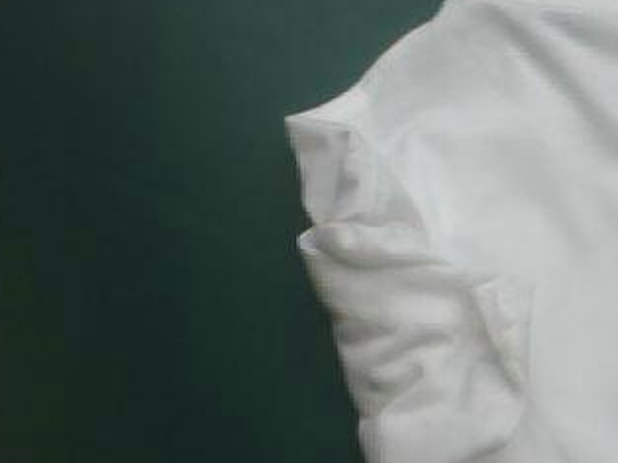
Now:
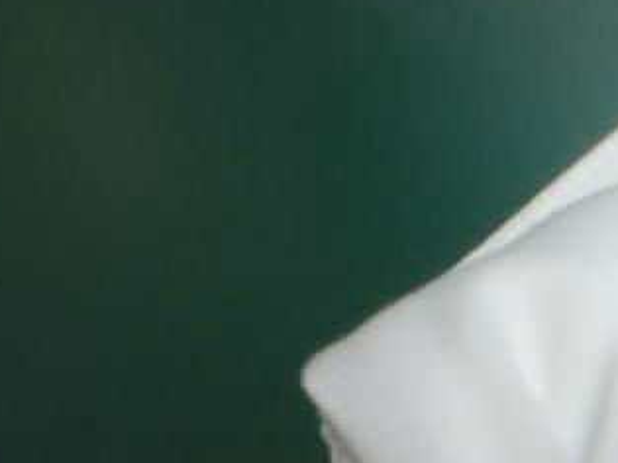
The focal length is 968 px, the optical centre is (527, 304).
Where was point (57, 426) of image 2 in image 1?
out of view
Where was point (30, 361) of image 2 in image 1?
[17, 445]
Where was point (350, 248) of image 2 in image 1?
[199, 359]
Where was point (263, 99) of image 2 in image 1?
[144, 288]
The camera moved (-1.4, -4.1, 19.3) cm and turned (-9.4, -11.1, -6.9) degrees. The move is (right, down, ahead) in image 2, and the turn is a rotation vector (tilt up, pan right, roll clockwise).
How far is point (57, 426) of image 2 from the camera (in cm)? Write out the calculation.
Match in image 1: out of view, so can't triangulate
Depth ≈ 20.0 cm
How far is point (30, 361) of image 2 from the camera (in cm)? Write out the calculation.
Match in image 1: (17, 445)
Lens distortion: small
Corrected for the turn = (17, 445) rotated by (9.4, 11.1, 6.9) degrees = (236, 234)
Disparity in x = 236 - 30 = 206 px
Pixels from centre = 236 - 527 = -291 px
Depth = (focal length × move right - pixels from centre × move ahead) / disparity = (968 × (-1.4) - (-291) × 19.3) / 206 = (-1355.2 - (-5616.3)) / 206 = 4261.1 / 206 = 20.7 cm
